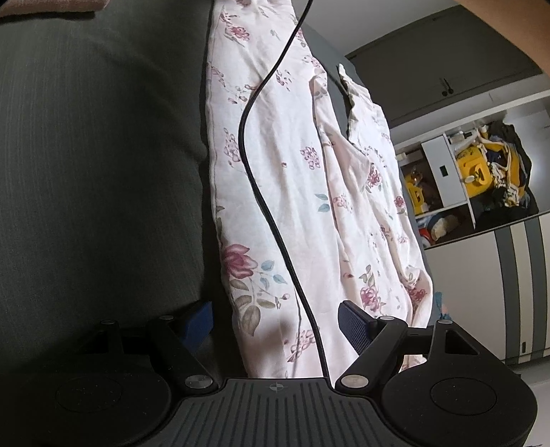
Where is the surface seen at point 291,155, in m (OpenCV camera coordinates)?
(0.013, -0.054, 0.207)

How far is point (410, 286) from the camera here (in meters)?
0.385

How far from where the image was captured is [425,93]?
6.094ft

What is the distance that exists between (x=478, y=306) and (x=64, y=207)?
2116mm

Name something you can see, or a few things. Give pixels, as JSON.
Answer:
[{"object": "black cable", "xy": [247, 165]}]

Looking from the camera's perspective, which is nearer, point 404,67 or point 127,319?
point 127,319

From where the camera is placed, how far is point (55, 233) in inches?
3.25

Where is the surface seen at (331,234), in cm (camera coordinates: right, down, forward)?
(4.6, 0.9, 21.9)

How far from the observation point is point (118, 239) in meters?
0.106

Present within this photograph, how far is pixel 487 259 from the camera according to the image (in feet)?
4.487

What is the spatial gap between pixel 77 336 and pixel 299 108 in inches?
9.89

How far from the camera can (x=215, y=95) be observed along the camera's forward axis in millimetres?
160

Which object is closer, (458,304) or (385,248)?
(385,248)

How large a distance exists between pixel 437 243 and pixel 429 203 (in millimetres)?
297

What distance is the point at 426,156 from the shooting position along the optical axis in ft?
5.185

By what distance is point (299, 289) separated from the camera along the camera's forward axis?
17.1 centimetres

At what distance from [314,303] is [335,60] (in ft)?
1.660
